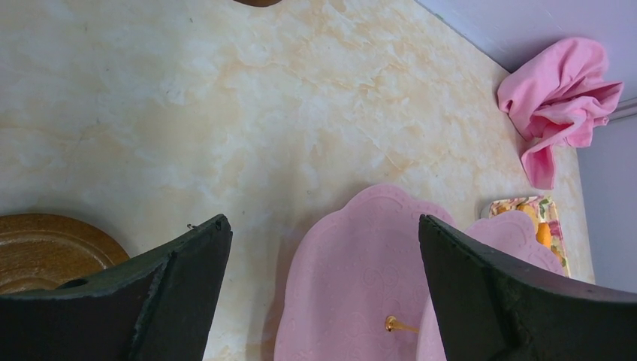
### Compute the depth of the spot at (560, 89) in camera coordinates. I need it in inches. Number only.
20.8

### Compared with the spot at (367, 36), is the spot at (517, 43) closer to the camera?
No

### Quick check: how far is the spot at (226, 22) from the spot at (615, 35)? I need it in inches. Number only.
24.2

